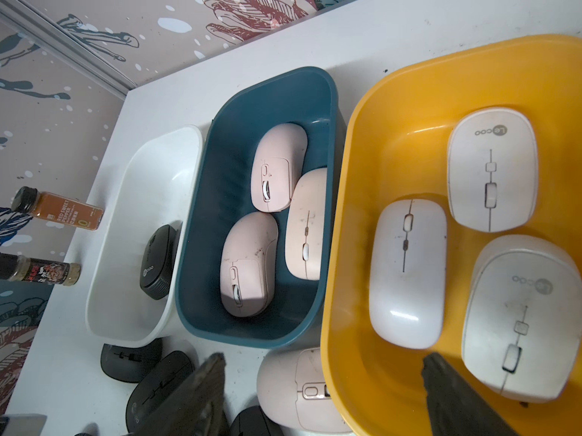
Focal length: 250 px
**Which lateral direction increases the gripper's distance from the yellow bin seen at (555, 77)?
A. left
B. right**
A. left

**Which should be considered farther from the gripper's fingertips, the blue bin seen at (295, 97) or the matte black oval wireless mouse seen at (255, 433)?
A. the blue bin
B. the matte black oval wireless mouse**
A. the blue bin

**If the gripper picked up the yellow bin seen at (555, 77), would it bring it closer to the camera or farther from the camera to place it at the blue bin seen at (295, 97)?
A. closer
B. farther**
B. farther

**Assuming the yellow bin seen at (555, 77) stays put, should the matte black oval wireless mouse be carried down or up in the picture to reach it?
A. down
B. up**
B. up

